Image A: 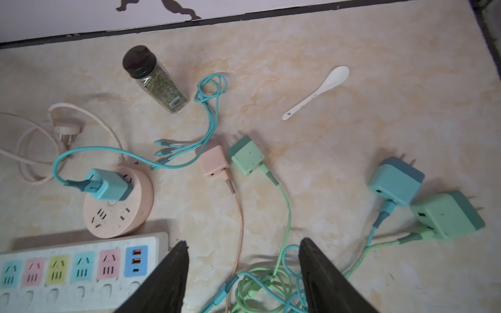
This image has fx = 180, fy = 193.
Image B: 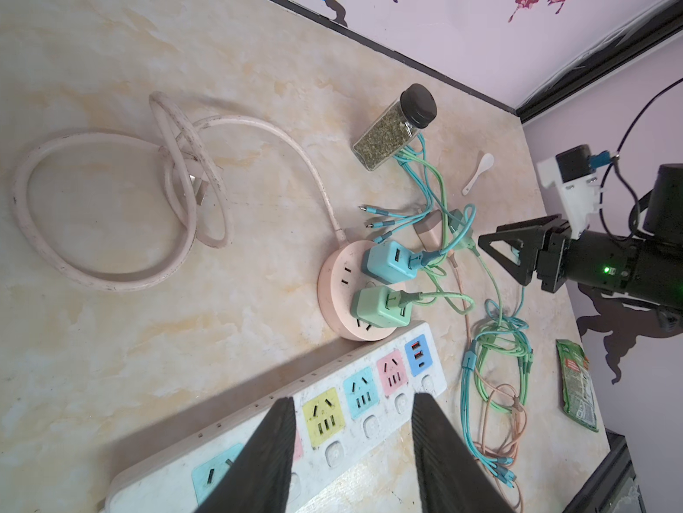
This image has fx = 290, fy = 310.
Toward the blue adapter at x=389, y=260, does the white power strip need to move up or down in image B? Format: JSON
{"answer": "up"}
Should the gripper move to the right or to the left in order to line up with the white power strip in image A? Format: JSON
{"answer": "left"}
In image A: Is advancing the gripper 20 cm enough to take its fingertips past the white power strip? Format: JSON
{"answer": true}
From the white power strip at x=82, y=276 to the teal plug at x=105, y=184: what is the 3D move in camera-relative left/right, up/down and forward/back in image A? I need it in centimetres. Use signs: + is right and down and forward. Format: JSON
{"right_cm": 4.4, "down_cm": -12.4, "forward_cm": -1.6}
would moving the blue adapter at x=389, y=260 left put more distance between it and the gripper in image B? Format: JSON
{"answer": false}
